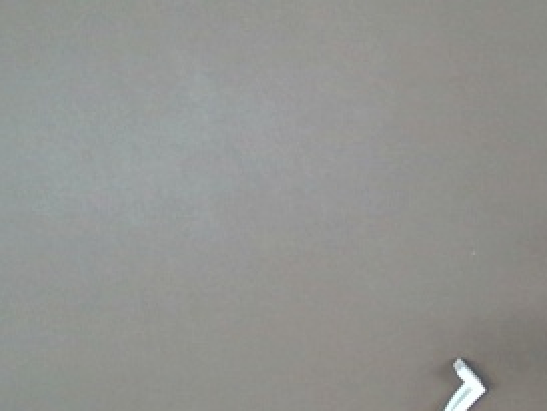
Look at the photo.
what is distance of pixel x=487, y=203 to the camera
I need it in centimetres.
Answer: 57.6
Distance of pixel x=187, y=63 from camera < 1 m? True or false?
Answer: True.
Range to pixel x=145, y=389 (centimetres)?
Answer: 63.7
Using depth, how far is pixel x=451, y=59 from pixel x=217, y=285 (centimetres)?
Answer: 25.1
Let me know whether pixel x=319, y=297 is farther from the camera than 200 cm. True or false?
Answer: False.
